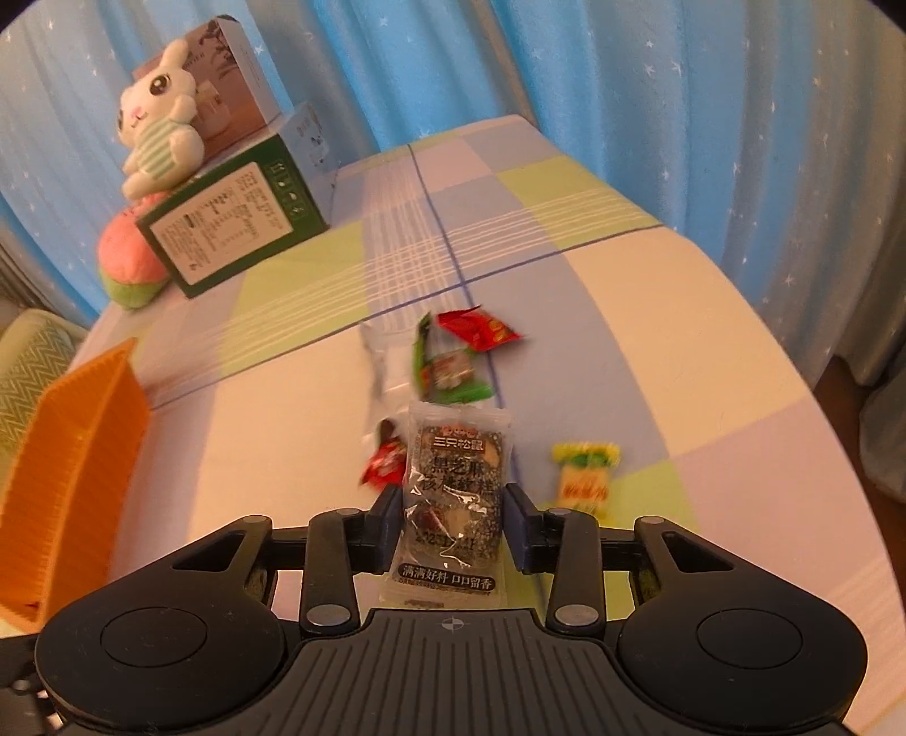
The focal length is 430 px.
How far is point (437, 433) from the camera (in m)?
0.153
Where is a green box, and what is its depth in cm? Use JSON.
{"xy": [262, 197], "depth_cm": 38.5}
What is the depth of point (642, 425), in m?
0.201
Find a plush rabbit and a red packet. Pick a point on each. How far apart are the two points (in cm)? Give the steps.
Plush rabbit: at (158, 106), depth: about 30.4 cm
Red packet: at (473, 325), depth: about 25.4 cm
Offset in the image plane: about 43.8 cm
Depth offset = 30.4 - 25.4 = 5.0 cm
Distance = sqrt(offset in the image plane^2 + depth offset^2) = sqrt(43.8^2 + 5.0^2) = 44.1 cm
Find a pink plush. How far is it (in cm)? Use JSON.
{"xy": [127, 259], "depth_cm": 42.1}
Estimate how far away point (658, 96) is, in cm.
48.7
